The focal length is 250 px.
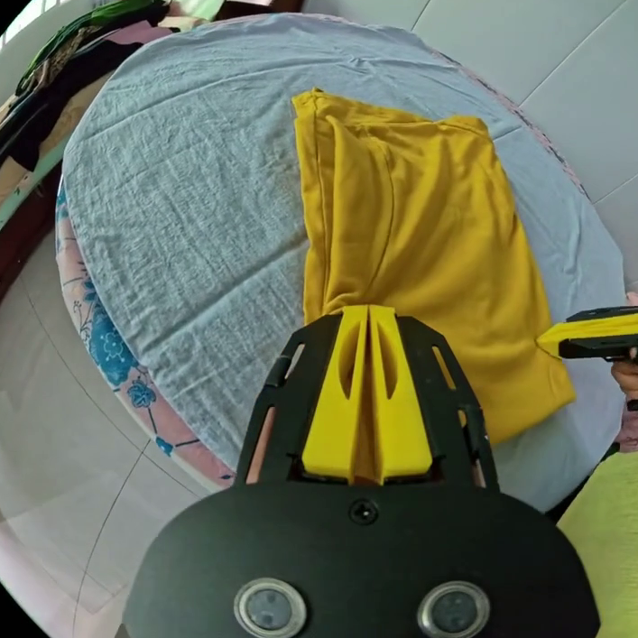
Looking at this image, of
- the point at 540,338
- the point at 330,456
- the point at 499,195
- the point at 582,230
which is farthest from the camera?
the point at 582,230

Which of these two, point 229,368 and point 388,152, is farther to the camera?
point 388,152

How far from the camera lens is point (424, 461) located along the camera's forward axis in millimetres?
59

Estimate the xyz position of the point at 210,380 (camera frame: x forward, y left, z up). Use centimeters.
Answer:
(15.2, 6.9, -3.8)

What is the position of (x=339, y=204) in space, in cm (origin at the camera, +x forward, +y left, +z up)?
(18.9, -1.4, 9.0)

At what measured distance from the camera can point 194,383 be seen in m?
0.149

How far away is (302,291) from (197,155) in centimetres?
17.2

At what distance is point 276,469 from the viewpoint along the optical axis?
0.203 ft

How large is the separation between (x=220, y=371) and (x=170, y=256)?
92 millimetres

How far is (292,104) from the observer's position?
0.819ft

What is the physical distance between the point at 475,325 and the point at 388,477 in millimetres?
188

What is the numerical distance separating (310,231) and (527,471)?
12.25 inches

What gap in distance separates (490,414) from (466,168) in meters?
0.298

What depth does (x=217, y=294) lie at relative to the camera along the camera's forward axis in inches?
6.70

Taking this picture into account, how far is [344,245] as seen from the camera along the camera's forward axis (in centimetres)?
18.7

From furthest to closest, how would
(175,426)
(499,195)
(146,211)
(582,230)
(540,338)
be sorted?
(582,230)
(499,195)
(540,338)
(146,211)
(175,426)

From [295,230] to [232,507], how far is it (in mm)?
186

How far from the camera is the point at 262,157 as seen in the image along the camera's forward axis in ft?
0.698

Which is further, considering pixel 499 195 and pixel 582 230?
pixel 582 230

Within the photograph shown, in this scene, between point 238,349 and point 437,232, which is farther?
point 437,232

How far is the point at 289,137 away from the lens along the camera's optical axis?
0.229m

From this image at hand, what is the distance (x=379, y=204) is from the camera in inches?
8.22

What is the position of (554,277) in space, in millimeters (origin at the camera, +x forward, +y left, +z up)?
(269, -346, 62)
